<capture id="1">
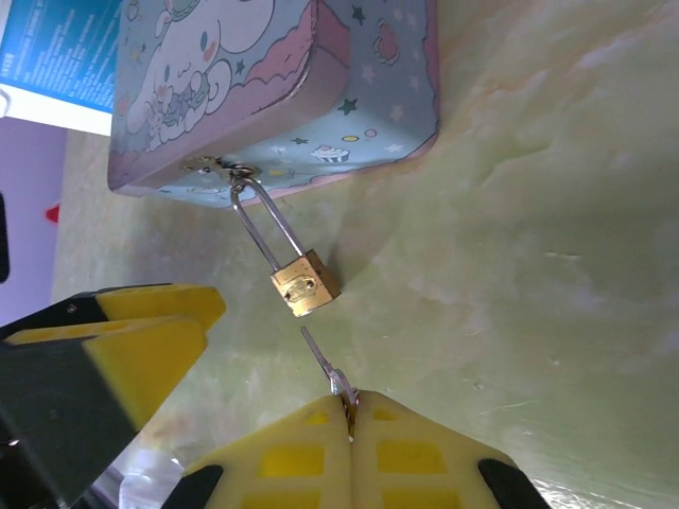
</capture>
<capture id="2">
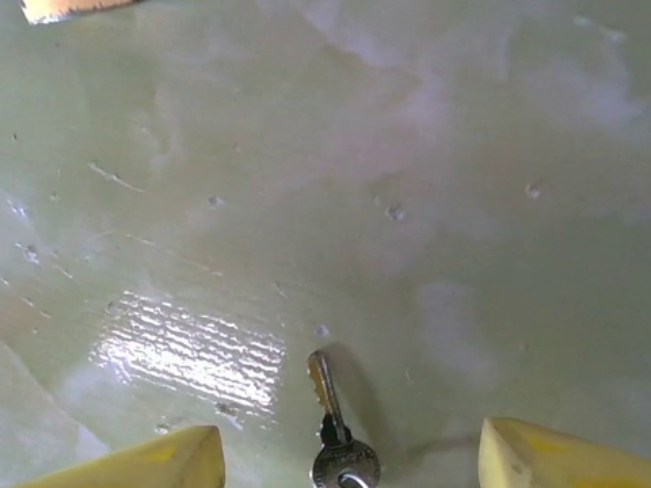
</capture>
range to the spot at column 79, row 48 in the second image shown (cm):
13.1
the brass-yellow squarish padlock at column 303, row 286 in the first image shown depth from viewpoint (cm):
19.7
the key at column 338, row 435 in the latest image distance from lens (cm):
12.0
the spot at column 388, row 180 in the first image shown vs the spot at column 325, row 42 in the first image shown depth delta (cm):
6.9
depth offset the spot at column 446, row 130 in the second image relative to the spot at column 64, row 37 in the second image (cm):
-2.1
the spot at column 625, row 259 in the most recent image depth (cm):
10.5
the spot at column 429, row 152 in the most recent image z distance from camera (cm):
11.3
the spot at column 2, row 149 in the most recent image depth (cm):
13.9
